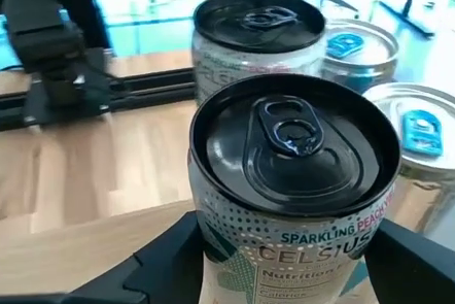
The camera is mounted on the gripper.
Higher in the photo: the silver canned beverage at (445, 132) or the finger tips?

The silver canned beverage at (445, 132) is higher in the photo.

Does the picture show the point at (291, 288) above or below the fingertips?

The point at (291, 288) appears below the fingertips in the picture.

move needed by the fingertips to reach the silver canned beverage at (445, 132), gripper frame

Right 2 inches / up 1 inch / forward 1 inch.

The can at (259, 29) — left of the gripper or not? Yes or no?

Yes.

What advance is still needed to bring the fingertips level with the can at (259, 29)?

2 inches.

